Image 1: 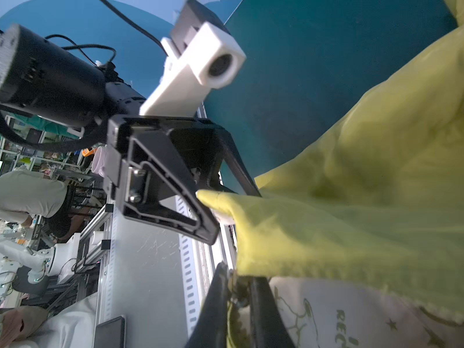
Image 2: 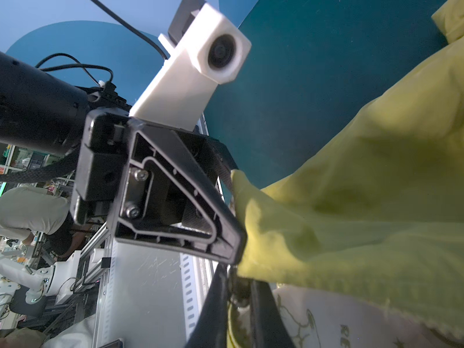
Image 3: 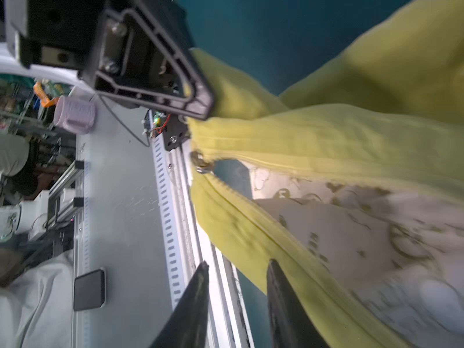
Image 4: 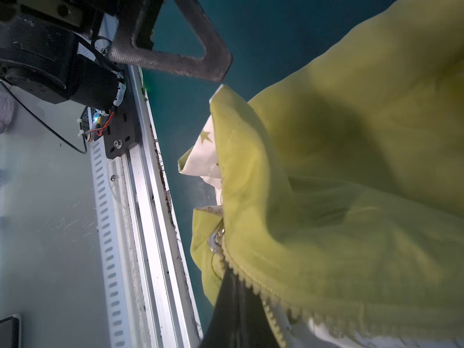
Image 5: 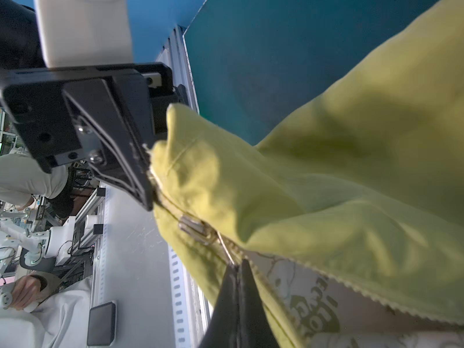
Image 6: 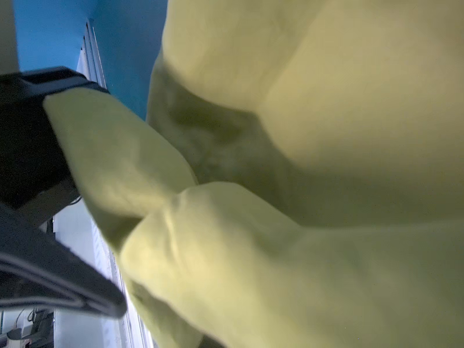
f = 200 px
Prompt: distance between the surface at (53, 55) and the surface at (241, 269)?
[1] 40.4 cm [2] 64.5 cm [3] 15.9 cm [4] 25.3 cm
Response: 2

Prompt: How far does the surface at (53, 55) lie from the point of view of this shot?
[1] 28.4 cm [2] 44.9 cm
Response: 2

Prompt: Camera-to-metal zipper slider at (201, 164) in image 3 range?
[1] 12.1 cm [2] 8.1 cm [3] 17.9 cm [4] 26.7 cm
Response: 1

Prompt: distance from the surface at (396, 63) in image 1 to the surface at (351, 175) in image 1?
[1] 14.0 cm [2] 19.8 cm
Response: 1

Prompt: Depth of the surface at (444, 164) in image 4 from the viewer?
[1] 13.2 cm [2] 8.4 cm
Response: 1

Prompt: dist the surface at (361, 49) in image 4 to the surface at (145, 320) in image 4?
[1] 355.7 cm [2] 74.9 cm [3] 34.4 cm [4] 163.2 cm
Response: 3

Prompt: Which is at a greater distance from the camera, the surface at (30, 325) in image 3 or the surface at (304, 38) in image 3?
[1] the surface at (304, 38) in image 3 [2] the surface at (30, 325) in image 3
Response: 2

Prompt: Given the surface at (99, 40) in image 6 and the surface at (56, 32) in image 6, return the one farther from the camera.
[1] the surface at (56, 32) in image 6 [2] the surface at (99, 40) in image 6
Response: 1

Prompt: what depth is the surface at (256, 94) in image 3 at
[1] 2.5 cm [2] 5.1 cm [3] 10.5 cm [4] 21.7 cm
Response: 3

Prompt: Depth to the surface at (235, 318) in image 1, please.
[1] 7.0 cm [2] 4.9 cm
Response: 1

